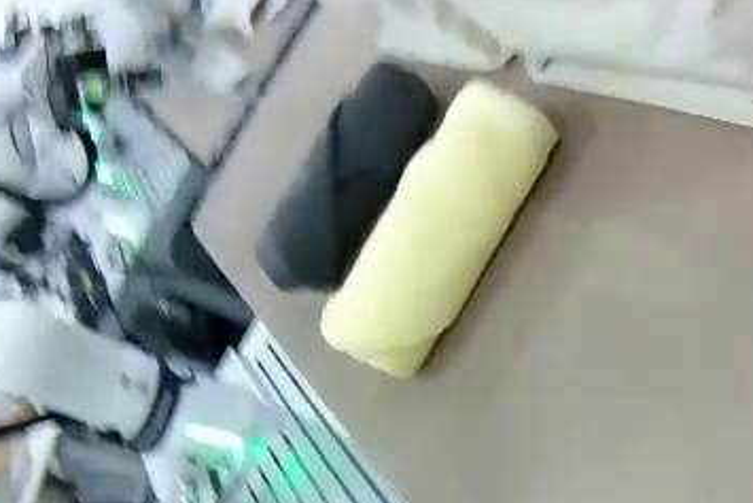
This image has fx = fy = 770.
> Could a parallel gripper set to 3.3 centimetres close around the pale yellow towel at (x=467, y=181)?
no
> Okay, the basket at (x=722, y=22) versus the dark grey towel at (x=321, y=223): which one's closer to the camera?
the basket
> What's the span of the pale yellow towel at (x=467, y=181) along its longest direction, in cm?
20.9 centimetres
> What is the distance between the camera and the pale yellow towel at (x=467, y=181), in cm?
50.7 centimetres
